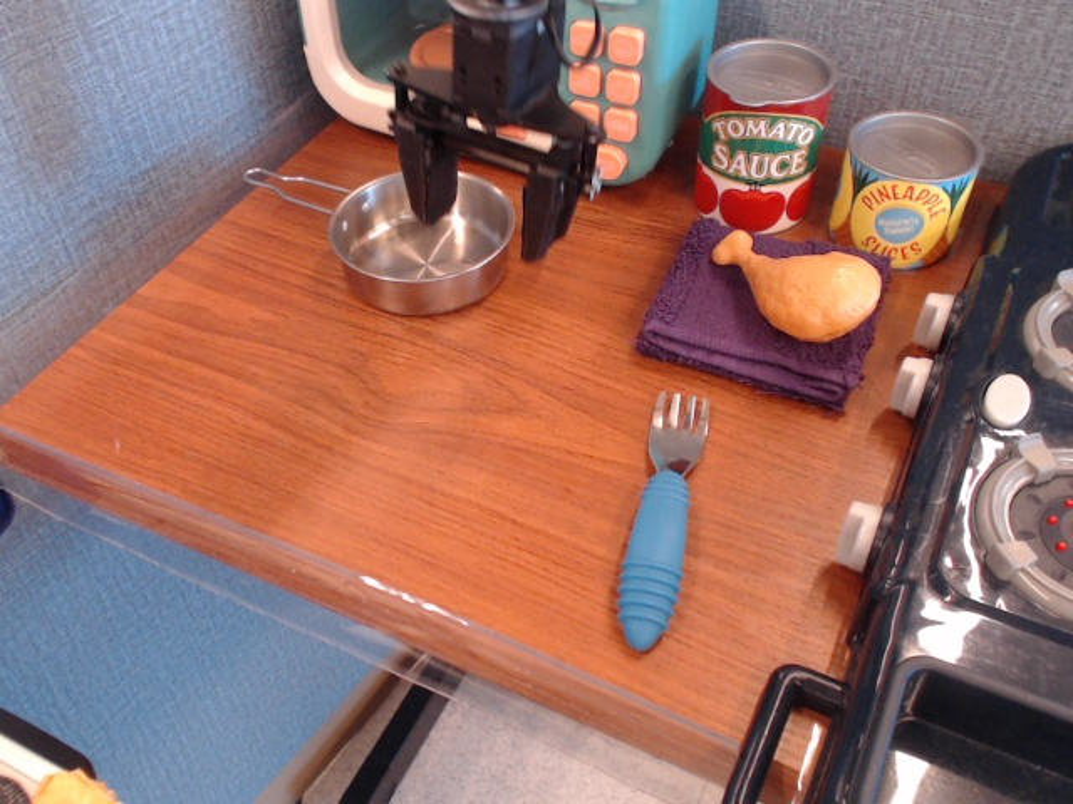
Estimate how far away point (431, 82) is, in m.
0.436
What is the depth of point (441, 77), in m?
0.440
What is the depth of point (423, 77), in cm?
43.9
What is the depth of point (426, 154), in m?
0.451
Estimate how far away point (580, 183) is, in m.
0.424
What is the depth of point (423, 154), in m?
0.448
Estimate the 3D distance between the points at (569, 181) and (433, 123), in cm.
6.9
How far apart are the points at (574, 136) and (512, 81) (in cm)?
3.3
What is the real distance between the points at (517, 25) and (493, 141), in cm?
5.7
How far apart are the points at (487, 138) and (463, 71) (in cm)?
3.4
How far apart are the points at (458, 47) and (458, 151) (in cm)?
5.0
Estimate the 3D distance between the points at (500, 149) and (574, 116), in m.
0.035
